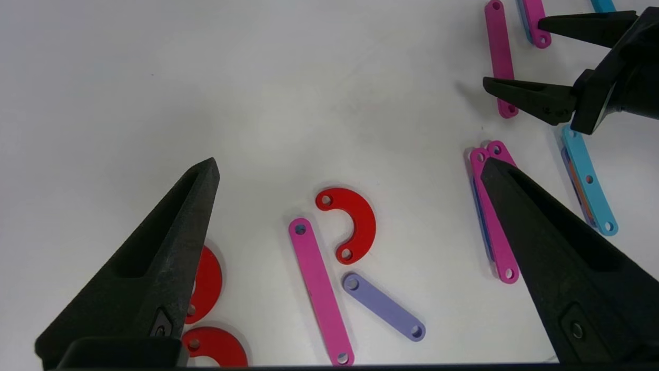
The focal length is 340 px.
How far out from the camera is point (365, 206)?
30.5 cm

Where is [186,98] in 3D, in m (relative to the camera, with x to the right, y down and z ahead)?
(-0.126, -0.076, 0.297)

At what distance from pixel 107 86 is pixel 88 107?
2.4cm

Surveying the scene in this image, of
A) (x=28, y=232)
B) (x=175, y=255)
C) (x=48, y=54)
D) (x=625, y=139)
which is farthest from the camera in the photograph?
(x=625, y=139)

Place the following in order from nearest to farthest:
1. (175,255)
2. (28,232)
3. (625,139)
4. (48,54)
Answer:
1. (175,255)
2. (28,232)
3. (48,54)
4. (625,139)

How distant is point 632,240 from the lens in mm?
356

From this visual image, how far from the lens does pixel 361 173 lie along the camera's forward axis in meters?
0.315

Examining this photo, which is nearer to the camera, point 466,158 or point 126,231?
point 126,231

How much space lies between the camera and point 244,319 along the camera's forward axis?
0.923 ft

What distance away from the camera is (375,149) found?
0.320 m

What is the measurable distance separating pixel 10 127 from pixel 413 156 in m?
0.344

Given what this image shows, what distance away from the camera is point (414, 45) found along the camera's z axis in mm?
342

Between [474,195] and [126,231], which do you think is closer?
[126,231]

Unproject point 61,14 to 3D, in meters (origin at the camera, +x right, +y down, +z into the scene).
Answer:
(-0.234, -0.149, 0.290)

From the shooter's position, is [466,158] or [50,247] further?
[466,158]

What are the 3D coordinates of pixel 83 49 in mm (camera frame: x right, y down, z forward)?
(-213, -118, 289)

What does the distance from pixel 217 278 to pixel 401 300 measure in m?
0.161

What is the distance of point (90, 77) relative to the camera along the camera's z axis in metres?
0.286

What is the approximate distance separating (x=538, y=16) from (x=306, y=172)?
0.983 ft

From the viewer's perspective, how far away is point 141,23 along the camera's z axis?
11.82 inches

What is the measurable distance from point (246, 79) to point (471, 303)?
294mm

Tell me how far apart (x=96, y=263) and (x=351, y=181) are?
0.728 ft

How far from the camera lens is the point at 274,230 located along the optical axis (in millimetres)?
295
